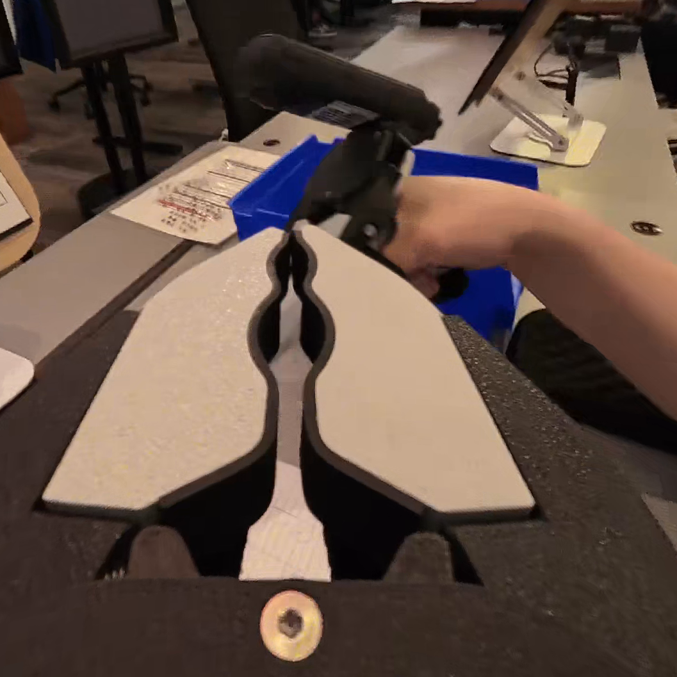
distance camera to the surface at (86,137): 108 inches
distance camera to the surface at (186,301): 4 inches
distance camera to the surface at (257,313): 4 inches
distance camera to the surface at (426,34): 65 inches
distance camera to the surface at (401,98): 11 inches
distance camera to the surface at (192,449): 3 inches
